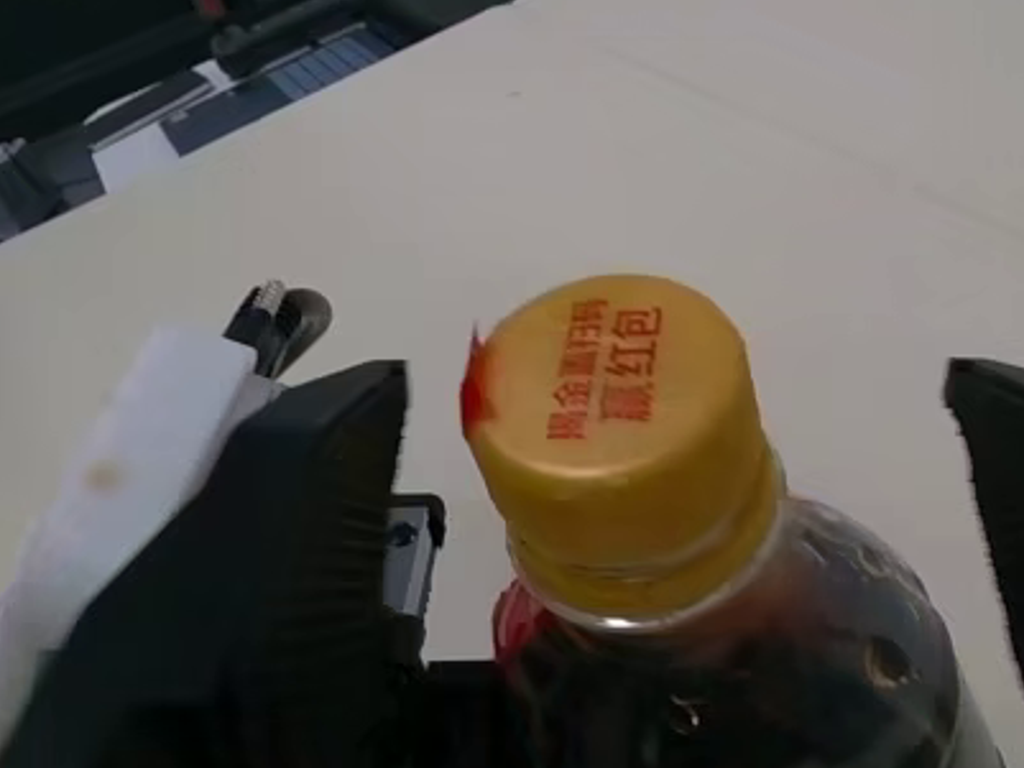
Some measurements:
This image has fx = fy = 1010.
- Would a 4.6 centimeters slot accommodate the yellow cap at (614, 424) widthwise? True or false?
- true
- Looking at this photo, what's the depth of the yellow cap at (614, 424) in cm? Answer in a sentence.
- The camera depth at the yellow cap at (614, 424) is 8.7 centimeters.
